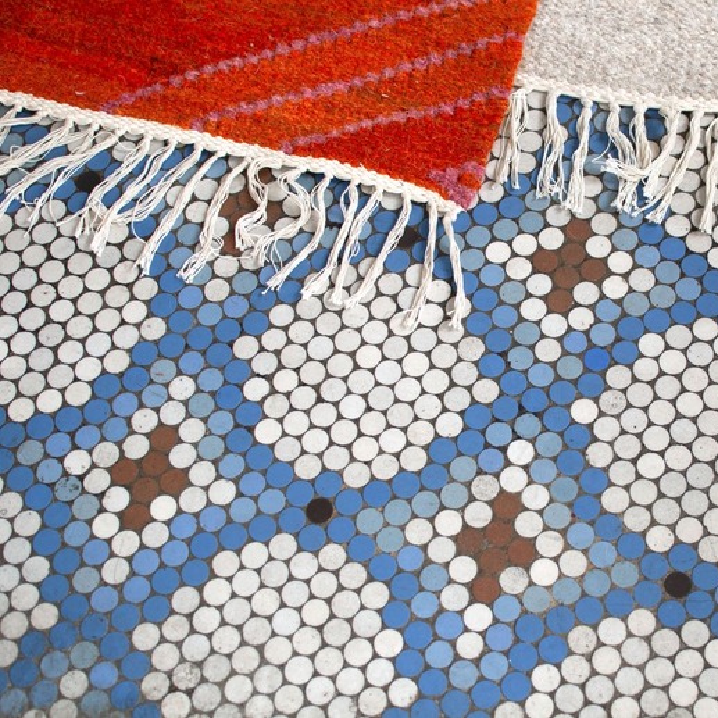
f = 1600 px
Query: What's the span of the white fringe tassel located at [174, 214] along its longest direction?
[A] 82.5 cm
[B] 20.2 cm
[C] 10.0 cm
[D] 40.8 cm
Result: C
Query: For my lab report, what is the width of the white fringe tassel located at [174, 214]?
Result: 1.0 cm
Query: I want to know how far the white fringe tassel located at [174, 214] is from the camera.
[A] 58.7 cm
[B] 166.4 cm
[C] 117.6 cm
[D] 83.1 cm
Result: C
